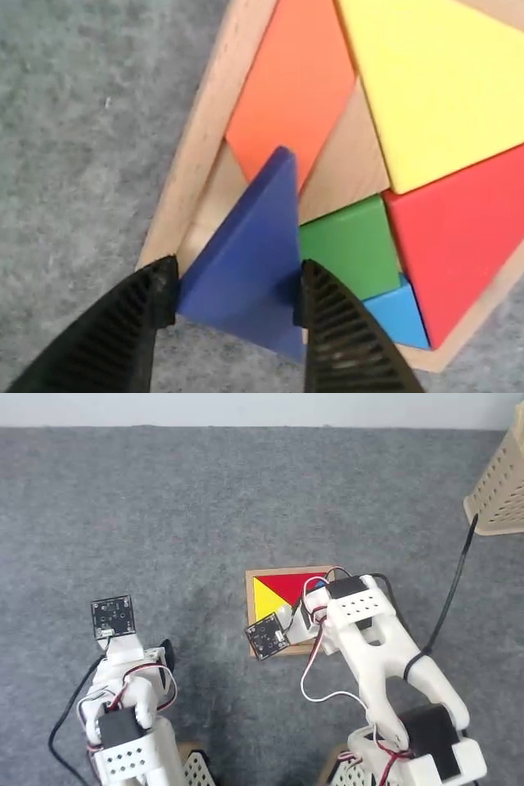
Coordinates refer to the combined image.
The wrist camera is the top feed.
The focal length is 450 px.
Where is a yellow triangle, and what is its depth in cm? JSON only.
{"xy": [434, 61], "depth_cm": 11.9}
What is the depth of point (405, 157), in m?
0.131
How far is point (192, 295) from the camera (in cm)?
11.6
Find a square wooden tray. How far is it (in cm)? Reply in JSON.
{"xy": [202, 112], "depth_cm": 11.7}
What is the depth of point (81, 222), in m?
0.137
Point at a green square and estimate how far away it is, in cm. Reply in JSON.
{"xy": [350, 245], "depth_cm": 14.6}
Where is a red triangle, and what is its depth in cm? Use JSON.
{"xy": [459, 225], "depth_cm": 14.6}
